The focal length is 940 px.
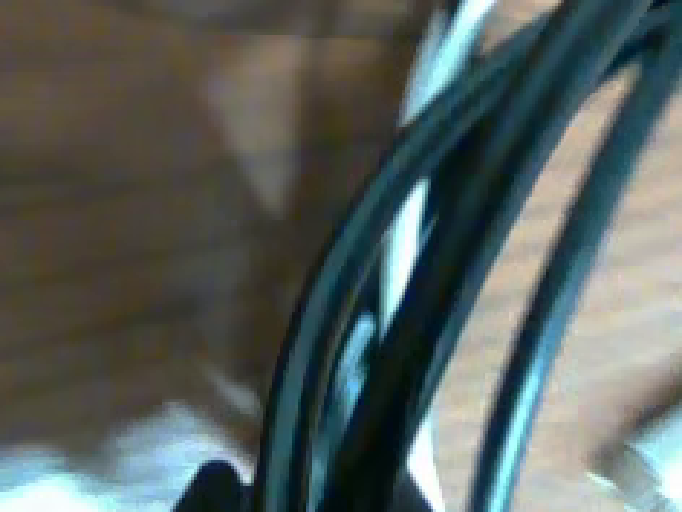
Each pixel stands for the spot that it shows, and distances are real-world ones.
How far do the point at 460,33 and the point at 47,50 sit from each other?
0.158 ft

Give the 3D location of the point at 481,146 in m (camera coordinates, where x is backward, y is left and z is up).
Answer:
(-0.088, -0.013, 0.010)

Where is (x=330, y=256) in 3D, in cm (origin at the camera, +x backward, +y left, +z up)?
(-9.7, 0.1, 0.0)

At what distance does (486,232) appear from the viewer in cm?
8.7

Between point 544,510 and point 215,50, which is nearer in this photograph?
point 215,50

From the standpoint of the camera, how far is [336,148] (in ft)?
0.361

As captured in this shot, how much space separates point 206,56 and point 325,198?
22 mm

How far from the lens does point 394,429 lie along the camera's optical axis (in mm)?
86

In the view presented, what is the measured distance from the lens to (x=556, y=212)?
12.7 cm

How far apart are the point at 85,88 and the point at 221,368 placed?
0.118 ft

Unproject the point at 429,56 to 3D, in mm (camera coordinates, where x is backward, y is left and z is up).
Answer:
(-113, -11, 24)

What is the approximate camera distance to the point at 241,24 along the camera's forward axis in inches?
3.98

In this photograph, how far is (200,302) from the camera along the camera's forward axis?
0.350ft

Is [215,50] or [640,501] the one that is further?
[640,501]

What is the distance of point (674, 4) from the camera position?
0.327ft

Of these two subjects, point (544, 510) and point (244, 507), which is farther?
point (544, 510)

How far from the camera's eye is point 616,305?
138 mm

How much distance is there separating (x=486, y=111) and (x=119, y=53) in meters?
0.038

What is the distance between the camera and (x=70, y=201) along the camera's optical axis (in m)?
0.097

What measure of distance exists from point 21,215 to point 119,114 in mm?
14

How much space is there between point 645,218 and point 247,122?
0.209 ft
